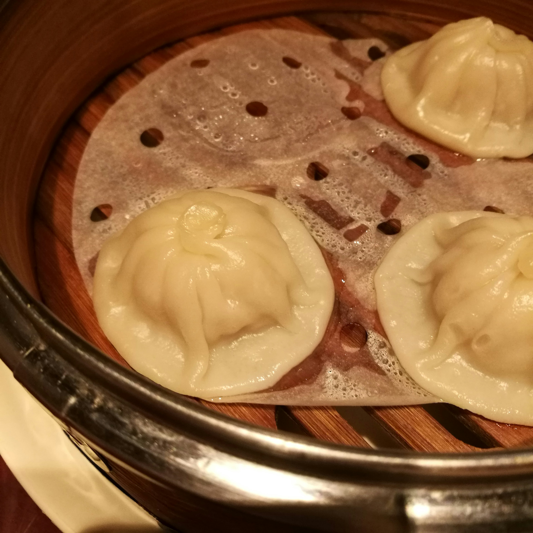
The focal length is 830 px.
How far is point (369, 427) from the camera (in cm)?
21.8
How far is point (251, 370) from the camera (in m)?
0.213
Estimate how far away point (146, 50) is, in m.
0.274
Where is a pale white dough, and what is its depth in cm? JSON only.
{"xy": [214, 293], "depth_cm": 21.2}
